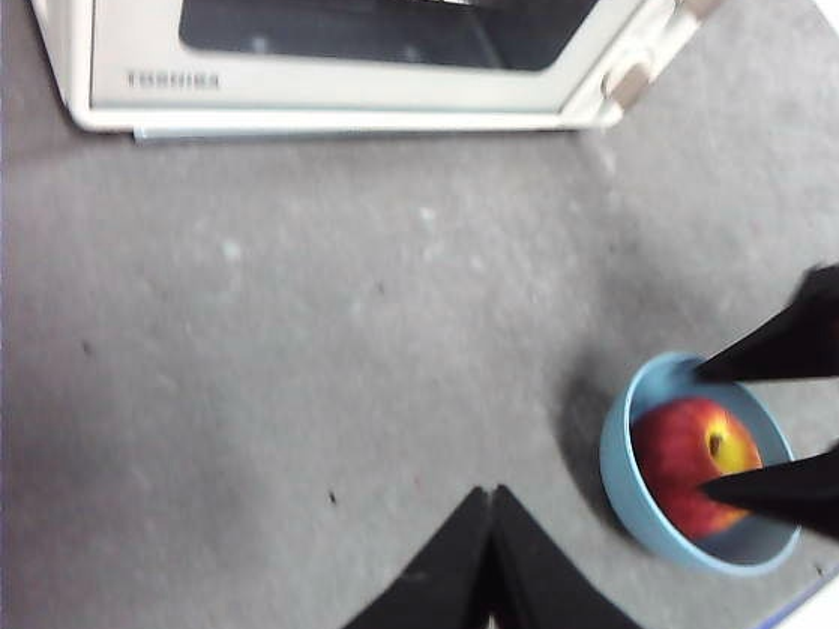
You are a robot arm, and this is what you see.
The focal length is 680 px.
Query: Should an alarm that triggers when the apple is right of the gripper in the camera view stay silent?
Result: No.
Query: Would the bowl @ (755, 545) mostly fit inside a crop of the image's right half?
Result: Yes.
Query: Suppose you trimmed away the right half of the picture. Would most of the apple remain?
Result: No.
